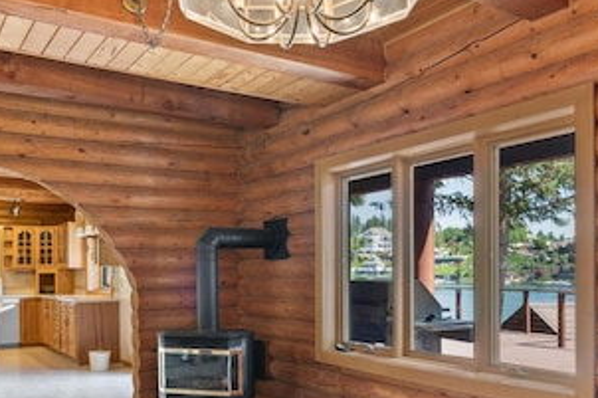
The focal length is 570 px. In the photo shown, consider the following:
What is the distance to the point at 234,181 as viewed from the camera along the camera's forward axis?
233 inches

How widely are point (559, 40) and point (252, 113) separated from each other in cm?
277

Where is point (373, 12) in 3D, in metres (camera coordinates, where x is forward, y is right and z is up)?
(2.31, 0.27, 0.69)

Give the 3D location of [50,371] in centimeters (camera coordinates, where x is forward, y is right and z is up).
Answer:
(760, -355, -245)

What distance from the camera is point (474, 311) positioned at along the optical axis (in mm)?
3741

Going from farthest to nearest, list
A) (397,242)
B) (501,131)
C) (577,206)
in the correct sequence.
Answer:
(397,242) → (501,131) → (577,206)

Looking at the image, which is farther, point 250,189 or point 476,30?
point 250,189

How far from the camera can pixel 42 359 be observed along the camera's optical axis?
869 cm

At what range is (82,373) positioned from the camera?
7.48 meters

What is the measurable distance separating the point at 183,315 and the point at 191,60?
2524mm

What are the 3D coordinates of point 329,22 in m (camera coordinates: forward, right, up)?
(2.30, 0.10, 0.66)

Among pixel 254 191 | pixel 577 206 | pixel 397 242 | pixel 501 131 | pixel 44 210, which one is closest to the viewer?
pixel 577 206

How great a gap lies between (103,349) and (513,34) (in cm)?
692

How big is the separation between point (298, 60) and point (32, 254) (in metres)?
8.74

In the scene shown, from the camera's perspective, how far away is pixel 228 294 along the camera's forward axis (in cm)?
579

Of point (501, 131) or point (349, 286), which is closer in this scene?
point (501, 131)

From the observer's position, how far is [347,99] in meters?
4.75

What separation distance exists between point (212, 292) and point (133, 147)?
1.60m

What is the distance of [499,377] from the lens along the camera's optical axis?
348 cm

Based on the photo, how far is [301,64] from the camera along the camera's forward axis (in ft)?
13.0

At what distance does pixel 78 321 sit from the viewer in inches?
319

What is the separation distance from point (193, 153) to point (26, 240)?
6677 mm

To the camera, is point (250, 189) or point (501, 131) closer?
point (501, 131)
